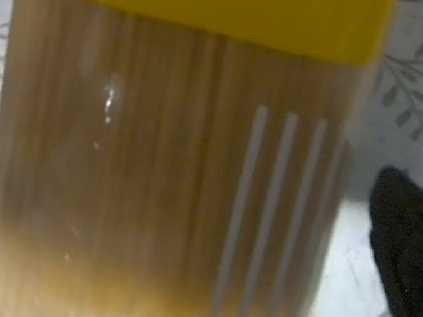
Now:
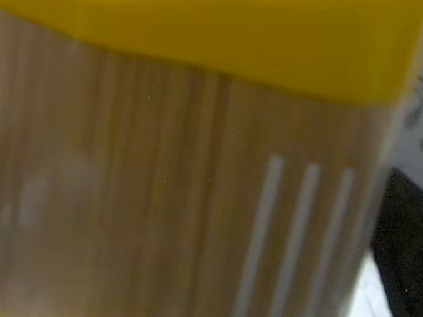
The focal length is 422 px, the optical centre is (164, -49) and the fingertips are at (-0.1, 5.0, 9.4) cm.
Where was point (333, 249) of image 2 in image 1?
[309, 190]
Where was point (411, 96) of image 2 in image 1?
[385, 71]
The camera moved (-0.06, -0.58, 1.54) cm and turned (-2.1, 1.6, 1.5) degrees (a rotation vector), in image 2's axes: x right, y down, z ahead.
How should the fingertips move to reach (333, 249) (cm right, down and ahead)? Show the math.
Match in image 1: (309, 190)
Lens distortion: small
With the camera's turn undone = (309, 190) rotated by (2.1, -1.6, -1.5) degrees = (299, 164)
Shift in y = 164 - 249 = -85 px
Pixels from centre = 164 - (-49) = 213 px
Depth = (focal length * move down - pixels from centre * move ahead) / shift = (422 * (-0.58) - 213 * 1.54) / (-85) = (-244.76 - 328.02) / (-85) = -572.78 / (-85) = 6.7 cm
Right of the camera: about 2.7 cm
Down from the camera: about 4.5 cm
From the fingertips = (right, down, depth) - fingertips = (2.7, 4.5, 6.7) - (-0.1, 5.0, 9.4) = (2.8, -0.5, -2.7) cm
If I closed now, would that point be between the fingertips? maybe
